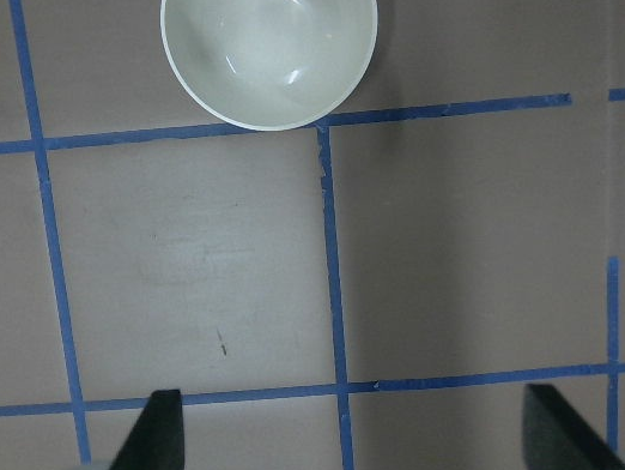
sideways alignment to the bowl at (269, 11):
Left 4.4 cm.
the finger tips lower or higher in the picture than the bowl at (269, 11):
Lower.
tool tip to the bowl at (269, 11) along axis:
30.9 cm.
